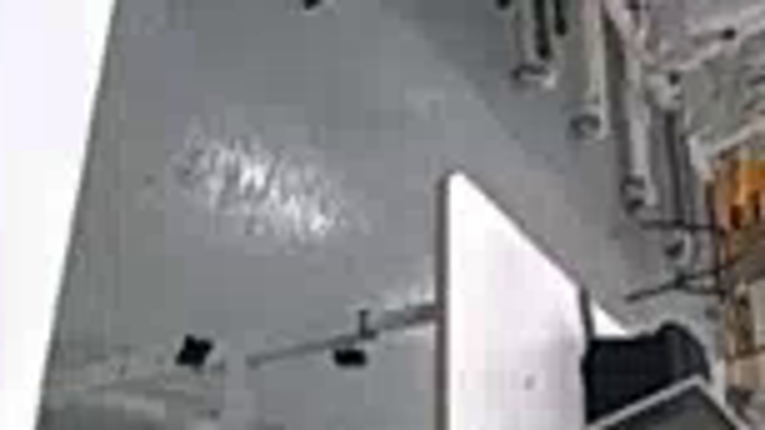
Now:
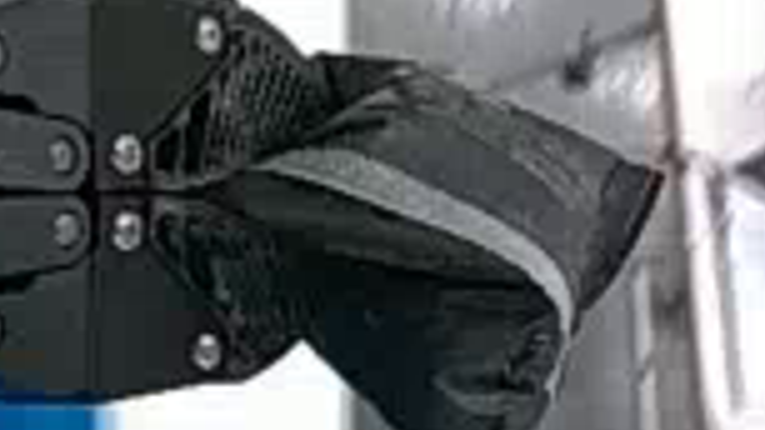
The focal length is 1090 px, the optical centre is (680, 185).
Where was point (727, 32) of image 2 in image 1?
[511, 322]
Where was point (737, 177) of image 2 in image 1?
out of view
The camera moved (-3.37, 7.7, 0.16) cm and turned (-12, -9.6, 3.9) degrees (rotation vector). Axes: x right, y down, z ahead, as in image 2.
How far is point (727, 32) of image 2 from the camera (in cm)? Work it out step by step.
In image 1: (511, 322)
Lens distortion: small
With the camera's turn undone = (511, 322) rotated by (12, 9.6, -3.9) degrees = (698, 97)
Disparity in y = 97 - 32 = 65 px
Pixels from centre = 97 - 185 = -88 px
Depth = (focal length * move down - pixels from centre * move ahead) / disparity = (1090 * 7.7 - (-88) * 0.16) / 65 = (8393 - (-14.08)) / 65 = 8407.08 / 65 = 129.3 cm
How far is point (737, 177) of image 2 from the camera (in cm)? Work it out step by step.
In image 1: out of view, so can't triangulate
Estimated depth ~ 114.9 cm
